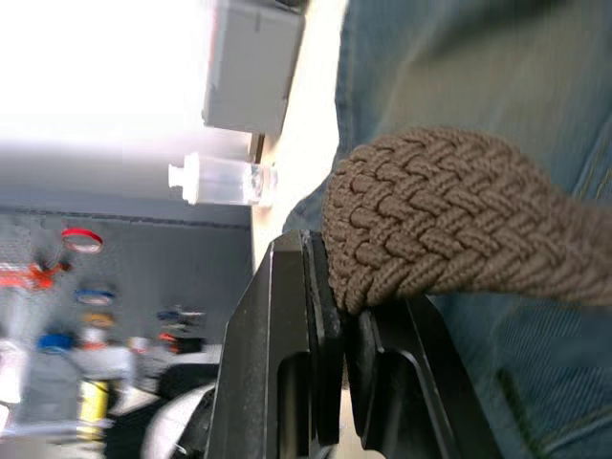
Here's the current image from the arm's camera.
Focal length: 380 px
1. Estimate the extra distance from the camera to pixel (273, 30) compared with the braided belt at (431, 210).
48.9 cm.
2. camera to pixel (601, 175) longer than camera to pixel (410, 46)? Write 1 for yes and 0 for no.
0
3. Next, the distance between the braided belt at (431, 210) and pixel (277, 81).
57.9 cm.
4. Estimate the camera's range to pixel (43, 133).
81.7 cm.
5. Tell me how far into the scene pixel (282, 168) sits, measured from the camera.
63.4 cm.
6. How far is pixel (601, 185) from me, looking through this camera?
13.1 cm.
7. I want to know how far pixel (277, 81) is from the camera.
59.0 cm.
